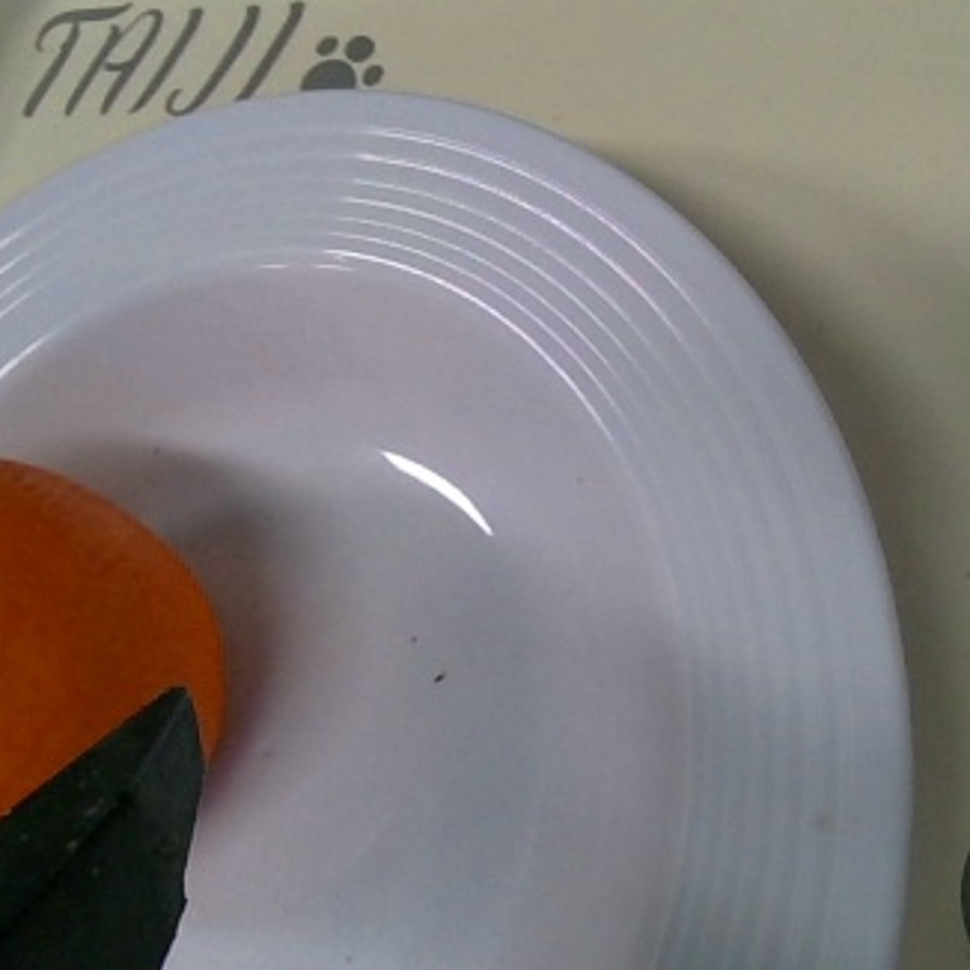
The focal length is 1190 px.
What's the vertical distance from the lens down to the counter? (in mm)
167 mm
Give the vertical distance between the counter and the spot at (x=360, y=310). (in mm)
20 mm
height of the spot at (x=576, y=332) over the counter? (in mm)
26 mm
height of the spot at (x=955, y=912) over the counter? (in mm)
0 mm
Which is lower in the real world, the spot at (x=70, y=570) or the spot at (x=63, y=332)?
the spot at (x=63, y=332)
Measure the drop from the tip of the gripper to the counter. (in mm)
70 mm
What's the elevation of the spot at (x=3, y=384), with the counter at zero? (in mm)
22 mm
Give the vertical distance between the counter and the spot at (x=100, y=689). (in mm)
43 mm
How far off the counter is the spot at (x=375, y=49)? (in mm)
0 mm
